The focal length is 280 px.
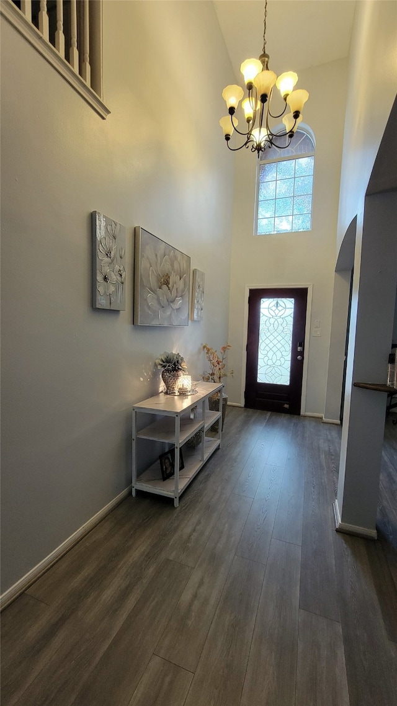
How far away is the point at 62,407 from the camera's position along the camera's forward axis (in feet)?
5.06

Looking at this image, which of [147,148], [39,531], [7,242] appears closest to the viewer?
[7,242]

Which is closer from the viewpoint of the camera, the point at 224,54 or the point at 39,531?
the point at 39,531

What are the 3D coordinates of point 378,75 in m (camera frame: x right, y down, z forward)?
(0.85, -1.31, 1.33)

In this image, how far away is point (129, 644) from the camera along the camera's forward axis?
1.17m

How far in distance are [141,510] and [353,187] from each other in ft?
9.31

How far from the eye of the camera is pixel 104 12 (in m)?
1.64

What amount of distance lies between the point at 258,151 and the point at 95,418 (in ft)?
9.13

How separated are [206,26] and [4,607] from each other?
5232 mm

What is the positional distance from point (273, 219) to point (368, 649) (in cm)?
460

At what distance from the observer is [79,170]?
1.55m

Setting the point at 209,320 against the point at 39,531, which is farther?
the point at 209,320

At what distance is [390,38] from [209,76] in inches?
118

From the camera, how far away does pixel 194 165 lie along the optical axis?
9.89ft

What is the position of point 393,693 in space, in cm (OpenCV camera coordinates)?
(72, 126, 104)

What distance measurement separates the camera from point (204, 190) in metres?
3.30

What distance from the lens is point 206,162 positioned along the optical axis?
333cm

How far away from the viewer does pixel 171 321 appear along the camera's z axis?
2.59 meters

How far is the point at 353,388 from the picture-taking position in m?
1.79

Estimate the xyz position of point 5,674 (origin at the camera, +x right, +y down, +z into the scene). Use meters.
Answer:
(-0.72, 1.19, 1.04)

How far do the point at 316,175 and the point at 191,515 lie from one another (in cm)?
452

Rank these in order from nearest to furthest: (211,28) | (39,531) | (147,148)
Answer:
(39,531) → (147,148) → (211,28)

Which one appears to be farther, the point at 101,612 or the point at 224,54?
the point at 224,54
